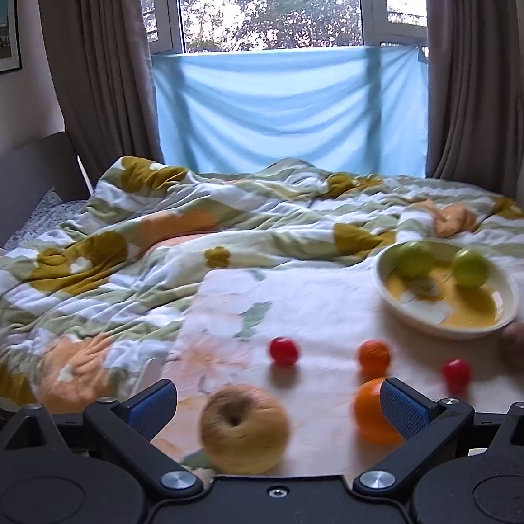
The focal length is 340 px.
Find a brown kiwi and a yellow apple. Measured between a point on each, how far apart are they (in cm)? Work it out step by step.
Brown kiwi: pixel (519, 343), depth: about 27.7 cm
Yellow apple: pixel (245, 427), depth: about 21.8 cm
Gap across the image: about 27.0 cm
Depth gap = 27.7 - 21.8 = 5.9 cm
Total distance = sqrt(gap across the image^2 + depth gap^2) = sqrt(27.0^2 + 5.9^2) = 27.6 cm
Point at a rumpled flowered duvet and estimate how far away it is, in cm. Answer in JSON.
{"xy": [133, 261], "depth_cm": 88.4}
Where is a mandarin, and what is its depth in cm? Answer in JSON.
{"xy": [375, 356], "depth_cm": 29.6}
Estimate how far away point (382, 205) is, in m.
1.011
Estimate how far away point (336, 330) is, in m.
0.363
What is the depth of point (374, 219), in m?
0.938
